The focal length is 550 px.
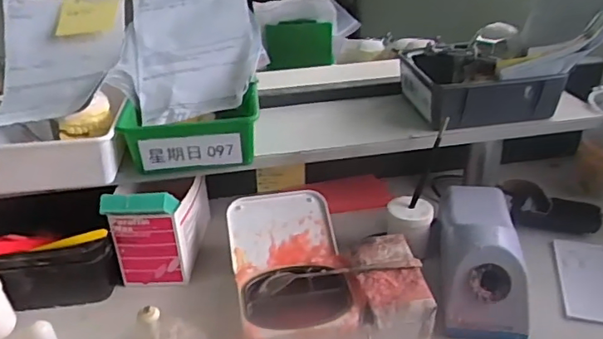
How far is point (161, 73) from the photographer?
66.4 cm

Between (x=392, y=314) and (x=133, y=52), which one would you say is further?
(x=133, y=52)

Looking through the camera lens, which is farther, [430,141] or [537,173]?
[537,173]

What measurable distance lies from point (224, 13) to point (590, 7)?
41.4cm

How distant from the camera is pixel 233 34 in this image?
2.177 ft

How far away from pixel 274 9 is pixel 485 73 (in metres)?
0.40

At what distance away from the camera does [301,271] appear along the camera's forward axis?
59.5 cm

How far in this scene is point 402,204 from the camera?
2.207 ft

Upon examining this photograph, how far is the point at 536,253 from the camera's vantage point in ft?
2.25

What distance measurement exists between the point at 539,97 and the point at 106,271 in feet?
1.81

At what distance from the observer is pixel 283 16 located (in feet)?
3.11

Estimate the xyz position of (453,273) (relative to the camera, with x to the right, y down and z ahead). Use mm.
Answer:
(157, 108, 563)

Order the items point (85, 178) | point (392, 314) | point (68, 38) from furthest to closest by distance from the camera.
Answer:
1. point (68, 38)
2. point (85, 178)
3. point (392, 314)

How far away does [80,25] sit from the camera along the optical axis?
0.66 m

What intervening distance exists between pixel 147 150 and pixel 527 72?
432mm

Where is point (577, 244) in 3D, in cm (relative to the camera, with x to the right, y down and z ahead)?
(33.4, 9.0, 66.2)

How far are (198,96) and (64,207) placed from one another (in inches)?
9.27

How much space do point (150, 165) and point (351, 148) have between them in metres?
0.23

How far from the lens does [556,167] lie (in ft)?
2.66

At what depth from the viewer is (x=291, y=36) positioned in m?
0.99

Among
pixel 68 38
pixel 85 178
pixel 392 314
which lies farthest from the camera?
pixel 68 38

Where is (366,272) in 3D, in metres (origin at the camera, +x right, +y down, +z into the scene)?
(0.068, 0.108, 0.572)

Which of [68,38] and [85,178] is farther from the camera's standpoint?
[68,38]
